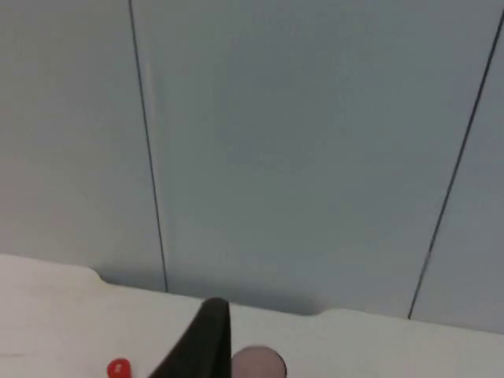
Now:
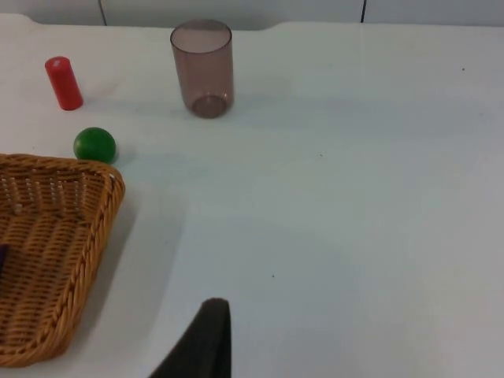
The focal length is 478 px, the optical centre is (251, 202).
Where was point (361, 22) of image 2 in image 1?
[409, 318]
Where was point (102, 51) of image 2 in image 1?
[160, 326]
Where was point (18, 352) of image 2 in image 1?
out of view
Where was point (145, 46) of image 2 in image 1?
hidden
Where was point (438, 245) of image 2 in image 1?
out of view
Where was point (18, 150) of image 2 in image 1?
out of view
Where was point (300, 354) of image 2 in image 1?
out of view
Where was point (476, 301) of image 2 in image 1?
out of view
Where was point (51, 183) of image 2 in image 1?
out of view
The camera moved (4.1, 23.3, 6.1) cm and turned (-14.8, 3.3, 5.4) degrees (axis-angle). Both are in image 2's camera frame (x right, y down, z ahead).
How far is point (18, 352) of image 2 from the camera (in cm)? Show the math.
Match in image 1: out of view, so can't triangulate
Estimated depth: about 34.9 cm
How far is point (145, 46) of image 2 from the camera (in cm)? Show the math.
Match in image 1: hidden, so can't triangulate
Estimated depth: about 71.9 cm
